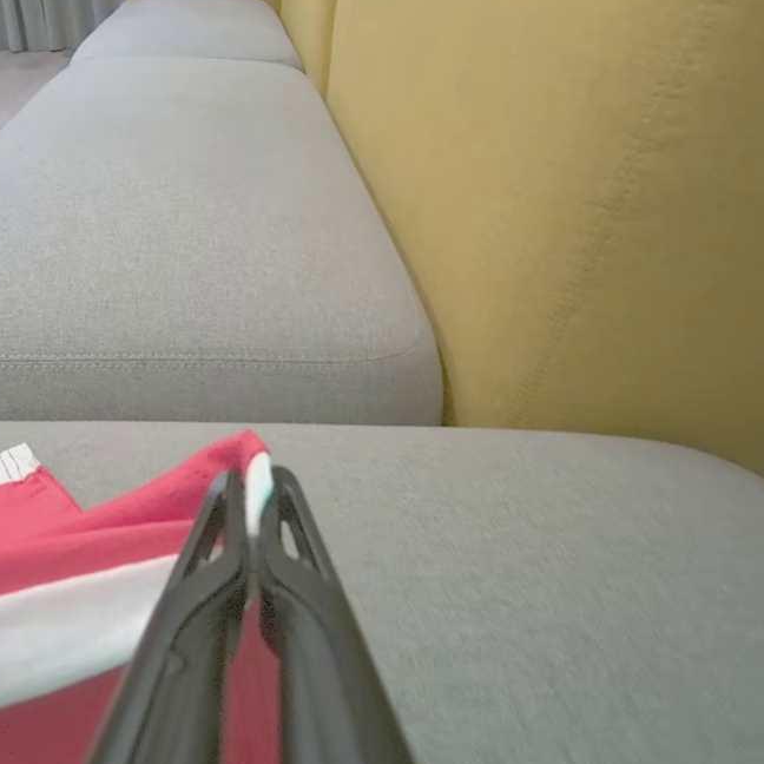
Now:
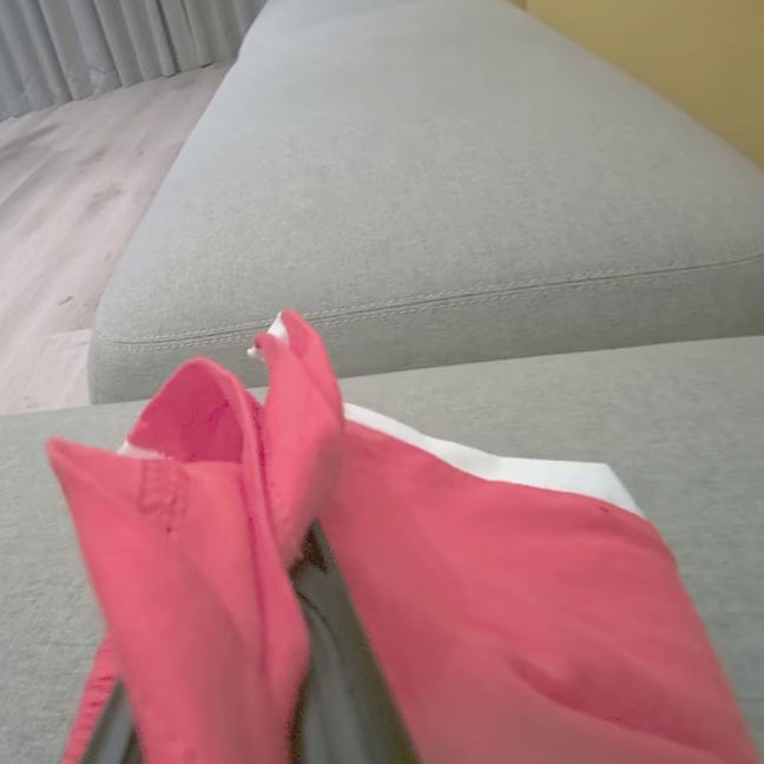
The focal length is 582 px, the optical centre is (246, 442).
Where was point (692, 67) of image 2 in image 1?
[398, 190]
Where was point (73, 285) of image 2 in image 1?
out of view
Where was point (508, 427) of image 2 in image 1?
[106, 485]
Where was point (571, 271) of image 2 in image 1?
[241, 352]
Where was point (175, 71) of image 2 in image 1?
[22, 48]
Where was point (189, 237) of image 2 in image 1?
out of view
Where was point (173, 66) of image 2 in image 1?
[21, 43]
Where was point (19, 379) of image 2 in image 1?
out of view
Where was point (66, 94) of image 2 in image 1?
out of view
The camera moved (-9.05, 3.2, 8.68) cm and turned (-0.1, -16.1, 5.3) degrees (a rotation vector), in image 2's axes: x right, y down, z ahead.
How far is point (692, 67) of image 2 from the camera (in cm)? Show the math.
In image 1: (398, 190)
Lens distortion: too large to triangulate
Depth ≈ 55.0 cm
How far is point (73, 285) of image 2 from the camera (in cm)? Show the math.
In image 1: out of view, so can't triangulate
Depth ≈ 139.5 cm
